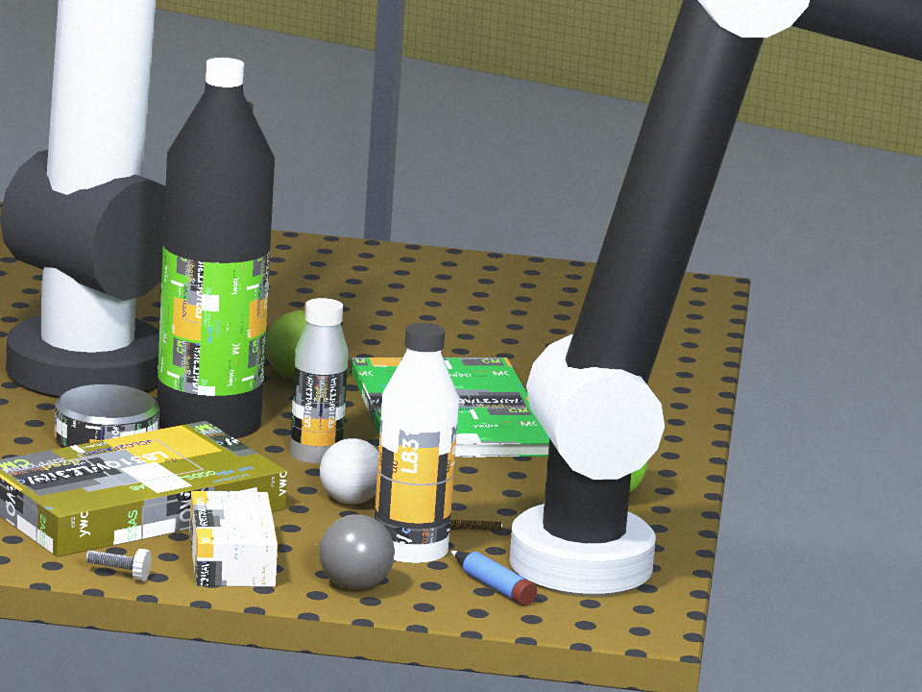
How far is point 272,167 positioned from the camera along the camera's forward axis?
2.85 meters

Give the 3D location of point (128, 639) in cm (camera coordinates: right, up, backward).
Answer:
(-38.4, -33.9, -403.3)

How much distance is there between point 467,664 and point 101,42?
2.134 feet

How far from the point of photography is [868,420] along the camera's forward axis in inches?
192.00

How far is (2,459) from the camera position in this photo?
107.51 inches

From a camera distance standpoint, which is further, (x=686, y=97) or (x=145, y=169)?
(x=145, y=169)

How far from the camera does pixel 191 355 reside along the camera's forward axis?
9.404 ft

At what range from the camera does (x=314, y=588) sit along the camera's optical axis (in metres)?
2.62

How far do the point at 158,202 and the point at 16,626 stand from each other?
121.8 cm

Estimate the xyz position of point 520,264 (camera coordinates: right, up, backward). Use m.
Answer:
(0.057, 0.078, -3.378)

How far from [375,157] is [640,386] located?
2.54 metres

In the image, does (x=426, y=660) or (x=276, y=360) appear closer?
(x=426, y=660)

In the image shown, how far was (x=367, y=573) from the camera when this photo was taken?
259.6 cm

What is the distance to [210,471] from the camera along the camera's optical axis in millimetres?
2738

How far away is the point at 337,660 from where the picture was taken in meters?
4.02

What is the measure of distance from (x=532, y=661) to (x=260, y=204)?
493 mm

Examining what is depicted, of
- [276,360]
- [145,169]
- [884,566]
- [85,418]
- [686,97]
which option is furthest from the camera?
[145,169]
